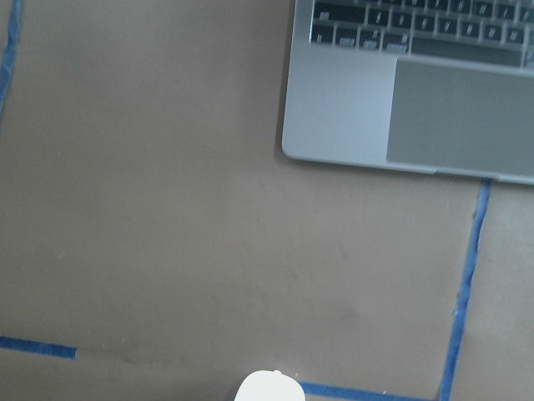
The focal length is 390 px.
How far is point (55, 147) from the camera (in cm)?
30.4
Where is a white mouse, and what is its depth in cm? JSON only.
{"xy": [264, 384], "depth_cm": 30.9}
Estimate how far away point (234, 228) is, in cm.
31.4
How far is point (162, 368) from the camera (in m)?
0.312
